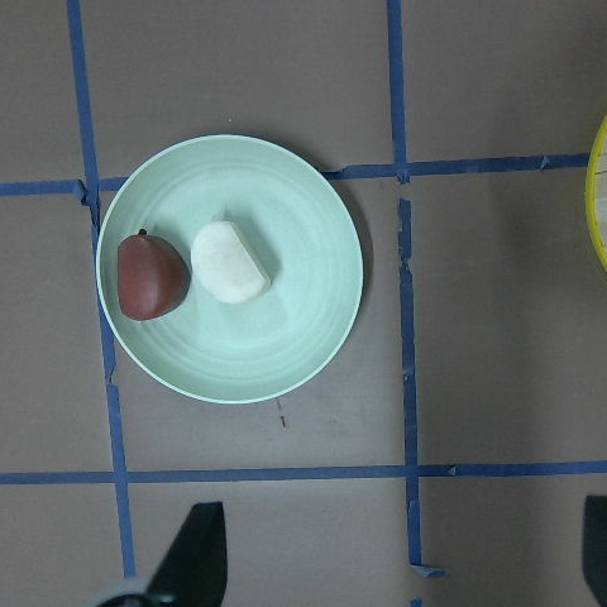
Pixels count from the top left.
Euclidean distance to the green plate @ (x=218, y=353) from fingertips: 0.329m
